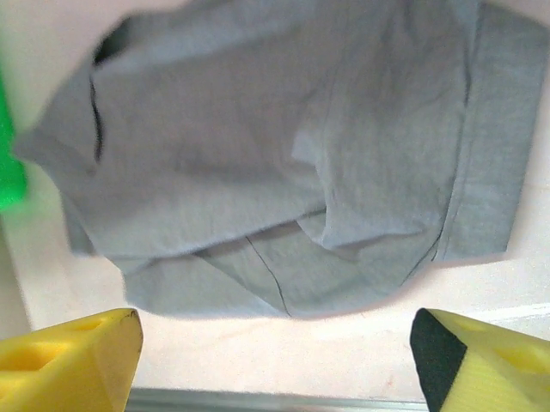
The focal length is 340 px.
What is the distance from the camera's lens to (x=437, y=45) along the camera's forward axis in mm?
236

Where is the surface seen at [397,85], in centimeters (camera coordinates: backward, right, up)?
(-25.3, 9.4, 9.1)

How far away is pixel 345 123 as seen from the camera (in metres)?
0.256

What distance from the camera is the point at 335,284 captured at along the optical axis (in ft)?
0.982

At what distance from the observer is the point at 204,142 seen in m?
0.360

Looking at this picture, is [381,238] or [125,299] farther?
[125,299]

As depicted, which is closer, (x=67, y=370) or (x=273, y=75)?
(x=67, y=370)

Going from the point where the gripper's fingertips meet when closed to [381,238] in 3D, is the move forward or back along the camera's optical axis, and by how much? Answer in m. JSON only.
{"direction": "forward", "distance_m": 0.176}

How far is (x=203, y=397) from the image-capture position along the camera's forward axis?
42.3 cm

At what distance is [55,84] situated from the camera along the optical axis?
499 millimetres

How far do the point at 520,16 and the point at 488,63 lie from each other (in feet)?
0.097

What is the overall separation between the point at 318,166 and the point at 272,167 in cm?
7.3

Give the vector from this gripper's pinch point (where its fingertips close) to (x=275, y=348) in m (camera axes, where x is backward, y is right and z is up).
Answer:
(-0.257, 0.001, -0.115)

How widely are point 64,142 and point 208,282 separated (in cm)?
30.4

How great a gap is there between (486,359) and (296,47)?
28.3 cm

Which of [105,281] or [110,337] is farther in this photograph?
[105,281]

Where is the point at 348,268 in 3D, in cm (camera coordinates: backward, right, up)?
(-29.0, 6.5, -5.3)

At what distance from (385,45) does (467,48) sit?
5.6 cm

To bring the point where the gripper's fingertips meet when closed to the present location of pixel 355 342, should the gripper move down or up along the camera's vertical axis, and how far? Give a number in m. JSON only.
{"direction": "down", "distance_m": 0.090}

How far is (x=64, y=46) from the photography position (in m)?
0.474

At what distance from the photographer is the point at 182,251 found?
37.9cm

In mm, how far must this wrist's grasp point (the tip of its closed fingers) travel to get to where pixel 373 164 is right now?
181

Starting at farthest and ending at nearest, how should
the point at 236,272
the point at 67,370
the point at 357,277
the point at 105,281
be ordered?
the point at 105,281 > the point at 236,272 > the point at 357,277 > the point at 67,370

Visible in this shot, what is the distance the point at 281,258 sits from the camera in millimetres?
329

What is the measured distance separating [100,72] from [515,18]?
1.380 ft

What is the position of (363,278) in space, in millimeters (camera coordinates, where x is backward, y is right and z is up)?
(-284, 76, -61)

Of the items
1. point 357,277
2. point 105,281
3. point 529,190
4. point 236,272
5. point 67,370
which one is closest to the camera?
point 67,370
